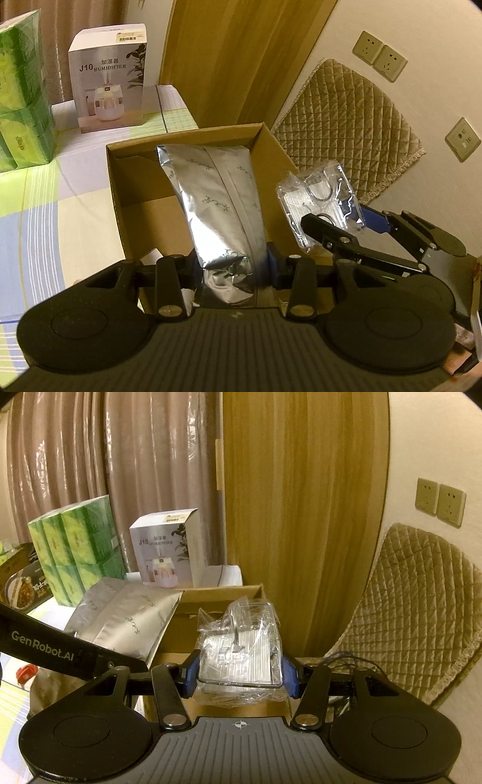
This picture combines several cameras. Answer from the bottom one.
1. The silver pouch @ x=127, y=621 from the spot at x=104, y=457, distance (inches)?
Looks like 58.3 in.
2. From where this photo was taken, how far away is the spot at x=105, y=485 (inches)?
Roughly 43.8 in.
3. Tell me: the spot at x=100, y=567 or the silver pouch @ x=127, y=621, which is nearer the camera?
The silver pouch @ x=127, y=621, by the look of it.
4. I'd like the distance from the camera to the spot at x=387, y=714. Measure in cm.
That's 5.1 cm.
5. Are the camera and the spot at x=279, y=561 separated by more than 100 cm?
no
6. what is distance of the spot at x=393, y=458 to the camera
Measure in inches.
Somewhere near 18.1 in.
